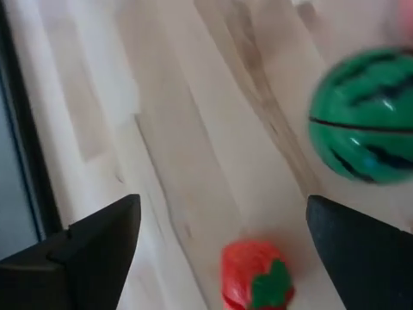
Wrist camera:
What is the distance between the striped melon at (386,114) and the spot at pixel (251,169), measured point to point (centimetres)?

Estimated: 9.3 cm.

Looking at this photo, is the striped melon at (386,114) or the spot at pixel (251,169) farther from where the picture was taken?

The spot at pixel (251,169).

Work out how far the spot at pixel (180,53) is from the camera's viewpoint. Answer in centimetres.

Around 21.9 cm.

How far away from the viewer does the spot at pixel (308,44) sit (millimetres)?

I'd estimate 177 mm.

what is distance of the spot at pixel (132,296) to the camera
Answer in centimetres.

I'd estimate 23.4 cm.

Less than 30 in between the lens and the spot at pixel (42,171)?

yes

